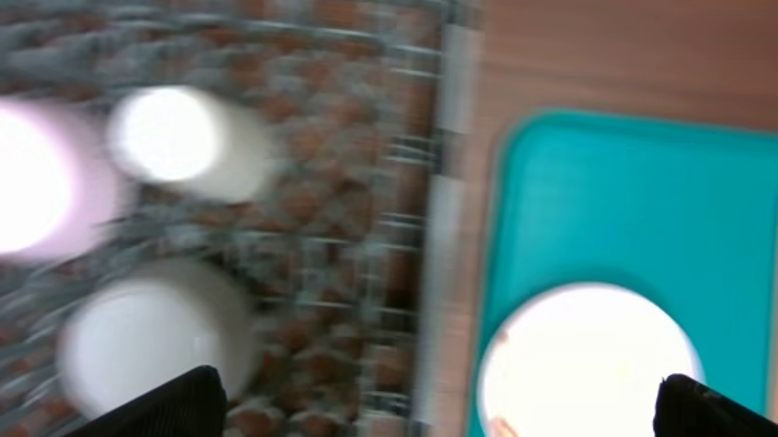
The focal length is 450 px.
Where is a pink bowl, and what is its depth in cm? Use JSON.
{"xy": [32, 178], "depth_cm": 27.6}
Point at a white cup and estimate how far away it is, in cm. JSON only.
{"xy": [179, 136], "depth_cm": 25.9}
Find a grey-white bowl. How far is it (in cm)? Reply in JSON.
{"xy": [157, 344], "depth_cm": 28.5}
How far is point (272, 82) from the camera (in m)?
0.365
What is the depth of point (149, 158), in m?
0.261
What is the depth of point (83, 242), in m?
0.307
